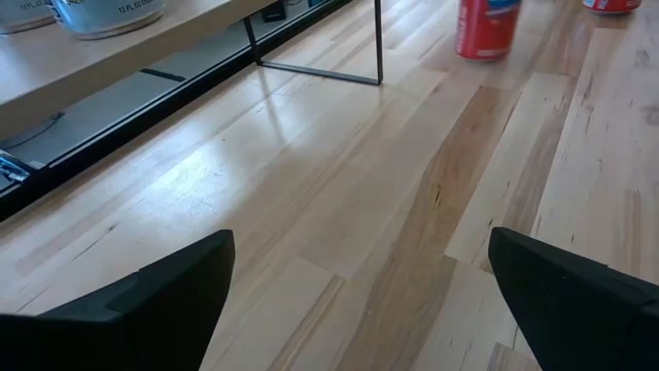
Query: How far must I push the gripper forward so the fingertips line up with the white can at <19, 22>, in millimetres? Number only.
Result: 135
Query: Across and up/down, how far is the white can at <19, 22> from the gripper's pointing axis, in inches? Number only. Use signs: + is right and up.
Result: (-8.2, 3.2)
